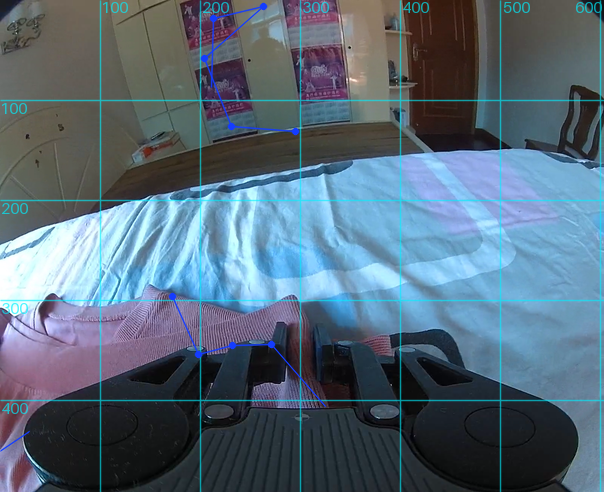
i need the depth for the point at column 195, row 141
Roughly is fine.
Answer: About 2.1 m.
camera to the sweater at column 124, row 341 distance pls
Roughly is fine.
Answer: About 0.2 m.
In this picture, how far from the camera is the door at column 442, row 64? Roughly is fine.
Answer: About 2.0 m.
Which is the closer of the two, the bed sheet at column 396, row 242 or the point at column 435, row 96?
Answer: The bed sheet at column 396, row 242.
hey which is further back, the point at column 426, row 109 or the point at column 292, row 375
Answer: The point at column 426, row 109.
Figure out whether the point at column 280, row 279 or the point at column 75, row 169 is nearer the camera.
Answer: The point at column 280, row 279.
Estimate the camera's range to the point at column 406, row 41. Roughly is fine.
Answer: About 1.9 m.
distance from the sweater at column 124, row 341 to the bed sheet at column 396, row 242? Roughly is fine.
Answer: About 0.2 m.
